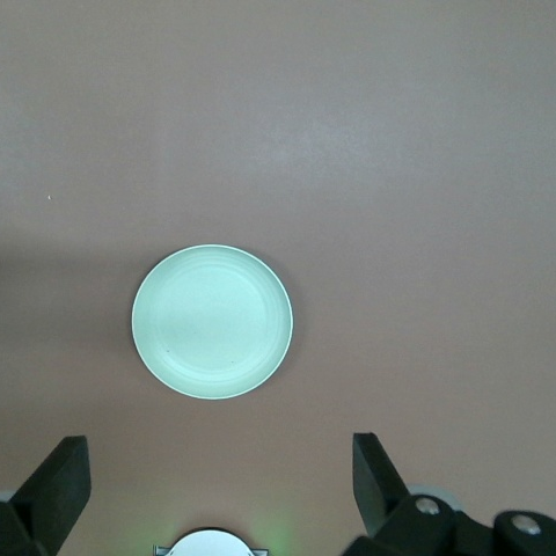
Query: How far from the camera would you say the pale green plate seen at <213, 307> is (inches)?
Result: 25.2 in.
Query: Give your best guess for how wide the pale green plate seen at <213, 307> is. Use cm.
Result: 22.5 cm.
